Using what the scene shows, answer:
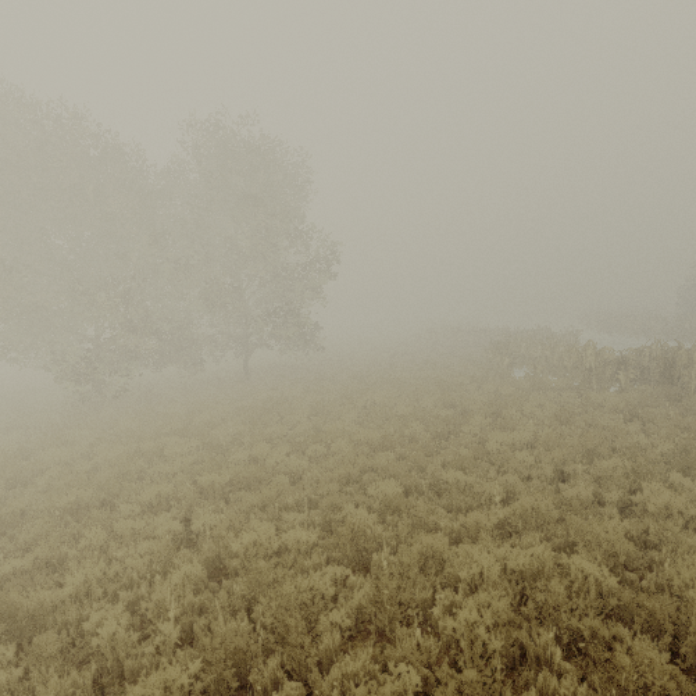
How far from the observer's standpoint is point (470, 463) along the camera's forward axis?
365 inches

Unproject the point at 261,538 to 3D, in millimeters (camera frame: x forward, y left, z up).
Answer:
(6730, 1254, -2781)

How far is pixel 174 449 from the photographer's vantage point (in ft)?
39.7

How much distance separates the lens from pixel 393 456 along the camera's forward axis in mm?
10638

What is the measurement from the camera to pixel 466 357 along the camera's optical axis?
28.8m

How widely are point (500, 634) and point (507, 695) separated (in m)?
0.93

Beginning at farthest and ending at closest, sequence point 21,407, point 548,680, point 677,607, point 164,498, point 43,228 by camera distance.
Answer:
point 21,407 → point 43,228 → point 164,498 → point 677,607 → point 548,680

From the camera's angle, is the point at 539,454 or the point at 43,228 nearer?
the point at 539,454

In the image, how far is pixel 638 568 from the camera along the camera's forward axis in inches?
240

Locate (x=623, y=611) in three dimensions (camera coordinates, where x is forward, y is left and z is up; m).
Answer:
(4.96, -3.05, -2.91)

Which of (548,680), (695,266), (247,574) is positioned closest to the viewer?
(548,680)

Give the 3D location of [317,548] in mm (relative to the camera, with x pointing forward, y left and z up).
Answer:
(6847, 447, -2986)

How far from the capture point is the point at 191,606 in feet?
19.2

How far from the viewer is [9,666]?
16.6 ft

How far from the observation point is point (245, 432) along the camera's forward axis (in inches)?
540

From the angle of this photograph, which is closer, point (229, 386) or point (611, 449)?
point (611, 449)

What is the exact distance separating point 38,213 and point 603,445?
84.3 ft

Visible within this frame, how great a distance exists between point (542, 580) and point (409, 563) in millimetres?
1615

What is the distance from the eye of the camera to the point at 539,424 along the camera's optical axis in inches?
494

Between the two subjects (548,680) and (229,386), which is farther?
(229,386)

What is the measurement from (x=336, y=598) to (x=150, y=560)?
3.21 meters

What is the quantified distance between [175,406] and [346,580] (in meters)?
14.2

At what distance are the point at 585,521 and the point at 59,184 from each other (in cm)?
2249
